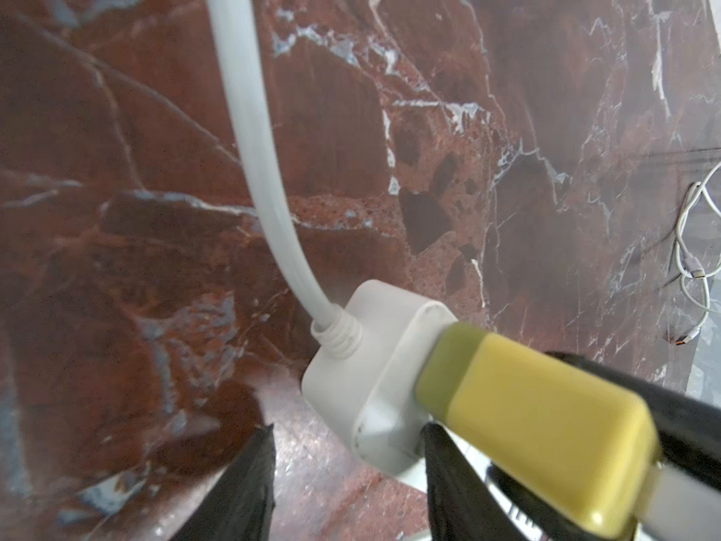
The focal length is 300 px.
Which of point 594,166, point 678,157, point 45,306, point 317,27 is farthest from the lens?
point 678,157

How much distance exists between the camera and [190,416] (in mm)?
85

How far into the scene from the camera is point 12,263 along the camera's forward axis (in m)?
0.060

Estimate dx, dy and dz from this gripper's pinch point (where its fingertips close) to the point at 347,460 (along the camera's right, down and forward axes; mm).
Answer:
(-1, 21, 25)

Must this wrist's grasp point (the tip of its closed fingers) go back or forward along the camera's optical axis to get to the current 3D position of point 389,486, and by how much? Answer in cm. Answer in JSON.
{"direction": "forward", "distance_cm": 4.1}

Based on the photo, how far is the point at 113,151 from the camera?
67 mm

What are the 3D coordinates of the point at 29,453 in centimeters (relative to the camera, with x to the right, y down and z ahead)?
(-7.6, 3.9, 6.6)

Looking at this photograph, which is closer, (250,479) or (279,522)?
(250,479)

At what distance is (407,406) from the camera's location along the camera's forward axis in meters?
0.088

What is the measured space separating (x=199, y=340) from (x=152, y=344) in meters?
0.011

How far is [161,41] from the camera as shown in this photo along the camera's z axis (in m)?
0.069

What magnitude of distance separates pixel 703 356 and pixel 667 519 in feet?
2.422

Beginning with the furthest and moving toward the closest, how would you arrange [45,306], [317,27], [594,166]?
[594,166] > [317,27] > [45,306]

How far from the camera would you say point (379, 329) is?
0.092 m

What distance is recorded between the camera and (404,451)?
9.0 cm

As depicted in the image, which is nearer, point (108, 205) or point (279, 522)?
point (108, 205)

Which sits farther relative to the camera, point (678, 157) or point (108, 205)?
point (678, 157)

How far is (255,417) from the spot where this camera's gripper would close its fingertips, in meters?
0.030

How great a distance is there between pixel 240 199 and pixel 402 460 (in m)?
0.085

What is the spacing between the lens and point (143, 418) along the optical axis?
0.256ft

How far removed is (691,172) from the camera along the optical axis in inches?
13.32

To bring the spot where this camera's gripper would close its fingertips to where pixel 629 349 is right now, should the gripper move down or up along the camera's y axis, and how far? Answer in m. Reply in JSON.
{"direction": "down", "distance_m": 0.022}

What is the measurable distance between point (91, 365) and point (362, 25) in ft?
0.392

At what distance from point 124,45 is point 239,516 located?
106mm

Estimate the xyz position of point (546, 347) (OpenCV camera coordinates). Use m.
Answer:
(0.123, 0.048, 0.207)

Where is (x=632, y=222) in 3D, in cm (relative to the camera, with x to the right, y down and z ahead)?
(22.5, -3.7, 26.1)
